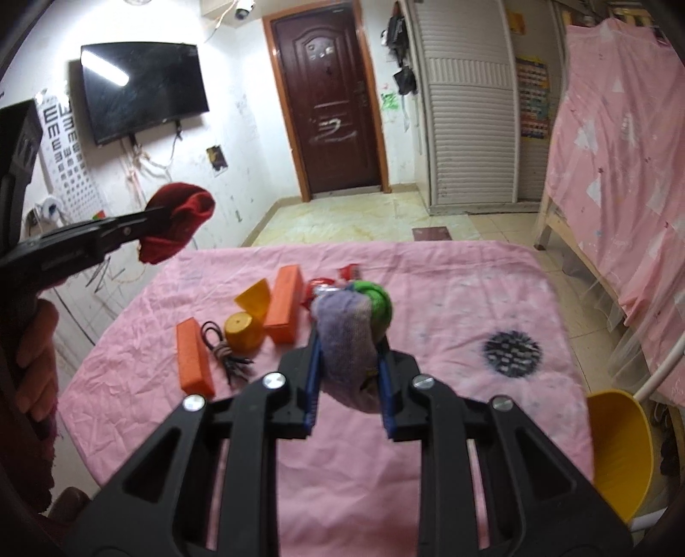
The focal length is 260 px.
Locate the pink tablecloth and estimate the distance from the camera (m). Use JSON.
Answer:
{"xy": [450, 291], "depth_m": 0.249}

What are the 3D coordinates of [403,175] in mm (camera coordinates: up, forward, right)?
(935, 2445, 556)

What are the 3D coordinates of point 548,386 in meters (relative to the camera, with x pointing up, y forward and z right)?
(-0.090, 0.144, 0.155)

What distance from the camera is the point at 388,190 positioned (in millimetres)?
2515

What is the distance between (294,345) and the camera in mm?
230

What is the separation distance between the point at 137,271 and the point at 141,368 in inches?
41.16

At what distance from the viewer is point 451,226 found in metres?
1.834

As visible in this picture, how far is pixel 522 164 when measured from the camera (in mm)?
1660

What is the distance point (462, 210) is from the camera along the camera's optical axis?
1.944 meters

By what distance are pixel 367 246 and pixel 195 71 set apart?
5.882 feet

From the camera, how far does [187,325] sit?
0.234 metres

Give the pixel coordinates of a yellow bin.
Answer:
(619, 450)

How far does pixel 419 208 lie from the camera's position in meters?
2.146

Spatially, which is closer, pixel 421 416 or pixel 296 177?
pixel 421 416

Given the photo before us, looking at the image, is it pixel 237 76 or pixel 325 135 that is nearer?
pixel 237 76

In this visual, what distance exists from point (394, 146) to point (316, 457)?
2529 mm

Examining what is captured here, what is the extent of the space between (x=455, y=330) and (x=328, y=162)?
2.556 metres

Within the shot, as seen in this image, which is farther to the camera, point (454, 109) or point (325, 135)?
point (325, 135)

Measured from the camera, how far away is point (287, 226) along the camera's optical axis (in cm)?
227.2
